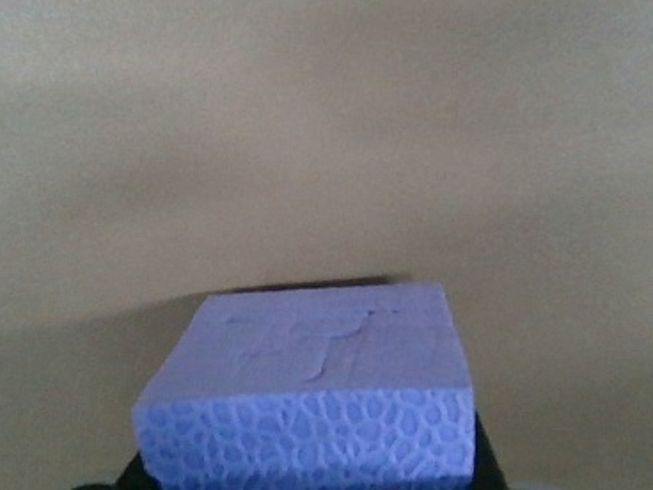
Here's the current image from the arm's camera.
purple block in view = YES.
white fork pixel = Not in this picture.
